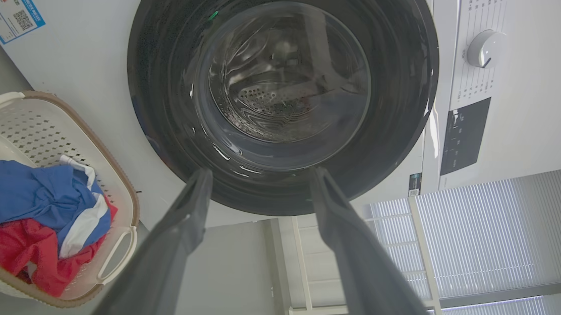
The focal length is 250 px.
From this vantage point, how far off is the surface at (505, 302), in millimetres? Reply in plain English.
The surface at (505, 302) lies at roughly 1741 mm from the camera.
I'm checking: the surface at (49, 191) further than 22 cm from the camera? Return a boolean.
True
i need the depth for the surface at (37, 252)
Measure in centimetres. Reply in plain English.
From where the picture was taken, the surface at (37, 252) is about 32.4 cm away.
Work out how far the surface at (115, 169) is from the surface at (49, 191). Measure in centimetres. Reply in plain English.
As the crow flies, the surface at (115, 169) to the surface at (49, 191) is 11.0 cm.
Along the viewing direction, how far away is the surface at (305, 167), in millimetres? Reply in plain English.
The camera sees the surface at (305, 167) at a depth of 519 mm.
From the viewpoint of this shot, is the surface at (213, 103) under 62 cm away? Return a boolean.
True
